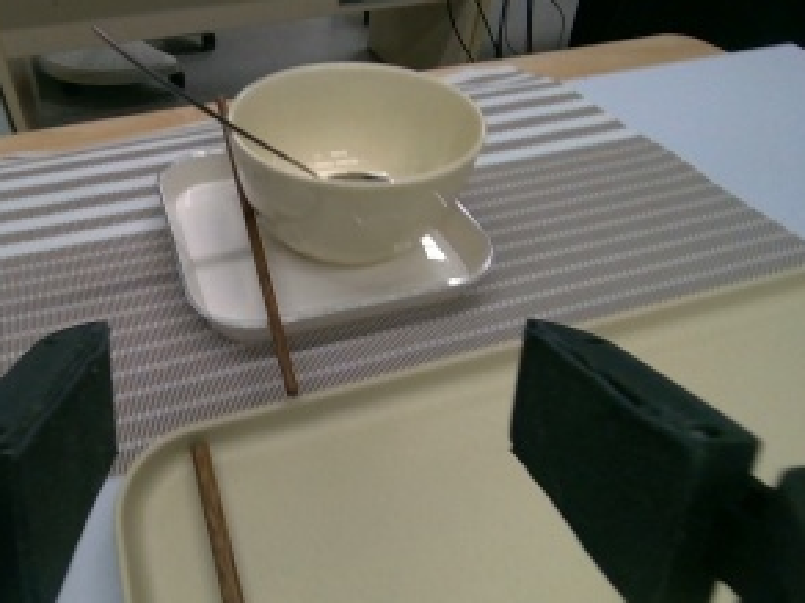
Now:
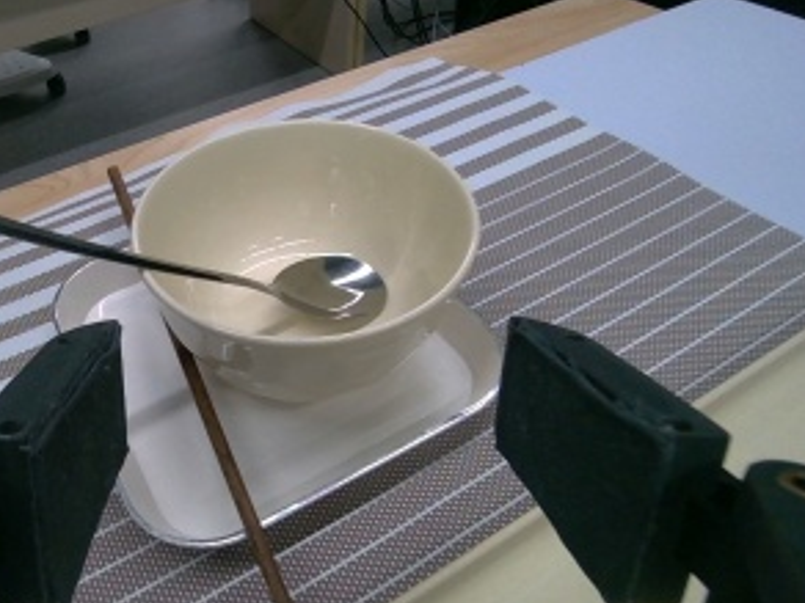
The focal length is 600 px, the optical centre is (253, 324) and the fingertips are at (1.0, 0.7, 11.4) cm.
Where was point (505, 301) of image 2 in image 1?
[513, 235]
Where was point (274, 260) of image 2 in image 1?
[328, 171]
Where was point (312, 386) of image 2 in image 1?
[340, 242]
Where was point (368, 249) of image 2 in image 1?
[404, 172]
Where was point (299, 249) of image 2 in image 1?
[348, 167]
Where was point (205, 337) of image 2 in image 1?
[269, 182]
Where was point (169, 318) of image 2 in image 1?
[244, 175]
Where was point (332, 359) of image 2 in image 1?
[353, 204]
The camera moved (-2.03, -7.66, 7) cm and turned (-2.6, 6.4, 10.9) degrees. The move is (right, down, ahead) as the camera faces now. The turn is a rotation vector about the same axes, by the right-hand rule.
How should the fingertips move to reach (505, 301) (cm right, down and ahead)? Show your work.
Same point in image 1: (513, 235)
Lens distortion: small
Corrected for the turn = (513, 235) rotated by (2.6, -6.4, -10.9) degrees = (416, 171)
Shift in y = 171 - 301 = -130 px
Pixels from centre = 171 - 324 = -153 px
Depth = (focal length * move down - pixels from centre * move ahead) / shift = (600 * (-7.66) - (-153) * 7) / (-130) = (-4596 - (-1071)) / (-130) = -3525 / (-130) = 27.1 cm
Right of the camera = (x - centre x) * depth / focal length = (505 - 253) * 27.1 / 600 = 11.4 cm
Down from the camera = (y - centre y) * depth / focal length = (301 - 324) * 27.1 / 600 = -1.0 cm
Offset = (right, down, depth) - fingertips = (11.4, -1.0, 27.1) - (1.0, 0.7, 11.4) = (10.4, -1.7, 15.7) cm
If I closed now, would that point be between the fingertips? no
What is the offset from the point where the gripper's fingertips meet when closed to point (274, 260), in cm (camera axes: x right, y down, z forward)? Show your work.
Same point in image 1: (328, 171)
Lens distortion: small
Corrected for the turn = (328, 171) rotated by (2.6, -6.4, -10.9) degrees = (228, 137)
Shift in y = 137 - 260 = -123 px
Pixels from centre = 137 - 324 = -187 px
Depth = (focal length * move down - pixels from centre * move ahead) / shift = (600 * (-7.66) - (-187) * 7) / (-123) = (-4596 - (-1309)) / (-123) = -3287 / (-123) = 26.7 cm
Right of the camera = (x - centre x) * depth / focal length = (274 - 253) * 26.7 / 600 = 0.9 cm
Down from the camera = (y - centre y) * depth / focal length = (260 - 324) * 26.7 / 600 = -2.8 cm
Offset = (right, down, depth) - fingertips = (0.9, -2.8, 26.7) - (1.0, 0.7, 11.4) = (-0.1, -3.5, 15.3) cm
If I closed now, would that point be between the fingertips? no
